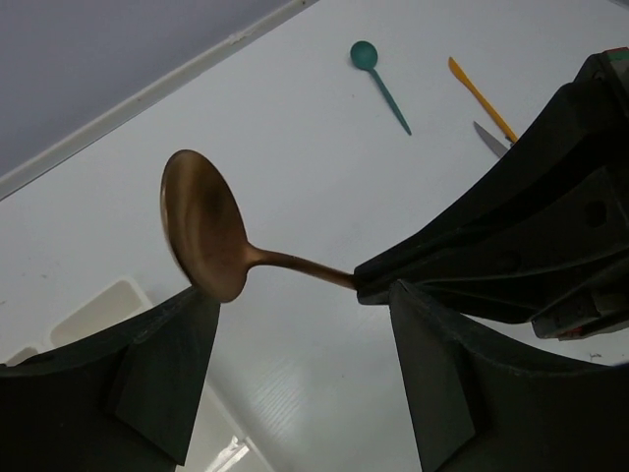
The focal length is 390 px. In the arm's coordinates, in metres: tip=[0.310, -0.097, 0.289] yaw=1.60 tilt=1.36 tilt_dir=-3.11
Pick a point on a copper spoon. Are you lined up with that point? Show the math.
Copper spoon: pixel (201, 225)
Where the gripper would land, going straight down: (322, 378)
Offset right in the image: about -0.029 m
Offset up in the image: about 0.006 m
Image right, in the arm's axes = (cos(yaw), sin(yaw)) = (cos(1.60), sin(1.60)) = (-0.029, 1.000)
Image up, in the arm's axes = (-sin(yaw), cos(yaw)) = (-1.000, -0.029)
Move = offset right * image right + offset up * image up = -0.029 * (-0.029, 1.000) + 0.006 * (-1.000, -0.029) = (-0.005, -0.029) m
Goal = tip + move = (0.310, -0.097) + (-0.005, -0.029) = (0.305, -0.126) m
Distance to move = sqrt((-0.005)^2 + (-0.029)^2) = 0.029 m
Lined up (within 0.02 m)? 0.029 >= 0.02, so no
